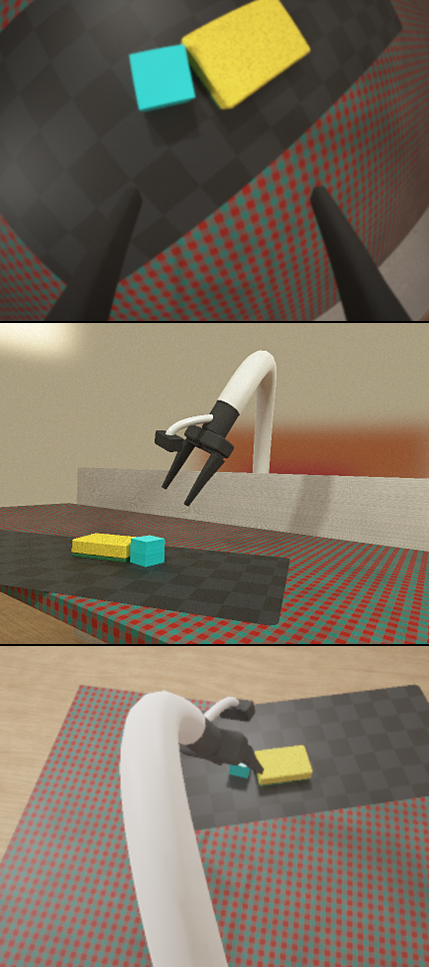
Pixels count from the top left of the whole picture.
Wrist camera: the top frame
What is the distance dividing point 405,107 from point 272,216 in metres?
0.330

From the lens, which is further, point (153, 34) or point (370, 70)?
point (370, 70)

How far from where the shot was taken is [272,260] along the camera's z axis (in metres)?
0.241

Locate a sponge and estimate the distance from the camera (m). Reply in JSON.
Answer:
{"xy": [243, 50], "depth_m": 0.157}

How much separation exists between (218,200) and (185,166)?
0.151 feet

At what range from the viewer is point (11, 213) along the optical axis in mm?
153

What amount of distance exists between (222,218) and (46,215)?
0.590 ft

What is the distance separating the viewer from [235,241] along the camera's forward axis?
0.726 ft

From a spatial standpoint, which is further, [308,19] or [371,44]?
[371,44]

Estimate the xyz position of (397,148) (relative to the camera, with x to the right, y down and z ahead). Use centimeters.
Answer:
(32.1, -1.3, 28.3)

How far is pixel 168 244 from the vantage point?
0.202 metres

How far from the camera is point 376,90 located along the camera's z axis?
24.6 cm

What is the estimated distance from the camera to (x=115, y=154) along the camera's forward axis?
0.175 meters

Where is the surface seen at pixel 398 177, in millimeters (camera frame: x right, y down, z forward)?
(342, 42, 299)

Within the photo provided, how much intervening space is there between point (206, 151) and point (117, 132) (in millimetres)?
81

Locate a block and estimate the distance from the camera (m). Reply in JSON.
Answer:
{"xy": [162, 76], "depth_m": 0.137}

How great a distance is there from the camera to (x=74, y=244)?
177 mm

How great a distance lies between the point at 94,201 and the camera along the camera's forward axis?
17.6 centimetres

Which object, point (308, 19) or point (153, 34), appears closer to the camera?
point (153, 34)
